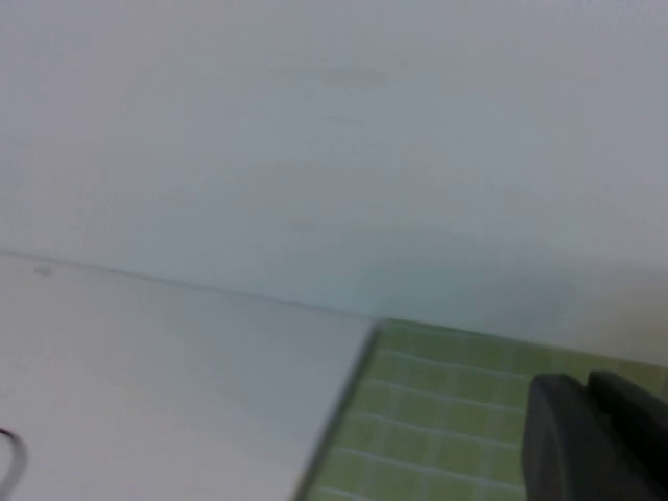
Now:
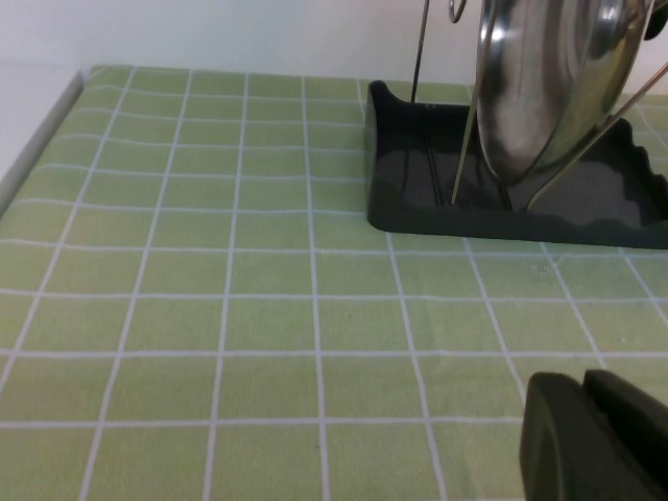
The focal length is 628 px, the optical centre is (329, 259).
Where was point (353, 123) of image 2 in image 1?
hidden
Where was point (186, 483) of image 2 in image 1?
out of view
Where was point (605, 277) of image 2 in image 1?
out of view
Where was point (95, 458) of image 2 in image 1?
out of view
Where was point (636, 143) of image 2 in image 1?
out of view
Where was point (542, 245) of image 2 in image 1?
out of view
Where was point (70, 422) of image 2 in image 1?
out of view
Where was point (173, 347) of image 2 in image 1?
out of view
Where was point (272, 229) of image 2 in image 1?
out of view
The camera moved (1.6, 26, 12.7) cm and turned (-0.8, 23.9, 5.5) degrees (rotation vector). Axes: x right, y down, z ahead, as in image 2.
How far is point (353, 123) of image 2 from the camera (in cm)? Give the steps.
Same point in image 1: hidden, so can't triangulate
Depth ≈ 54.1 cm
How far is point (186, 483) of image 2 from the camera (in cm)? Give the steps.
Same point in image 1: out of view, so can't triangulate
Depth ≈ 27.4 cm
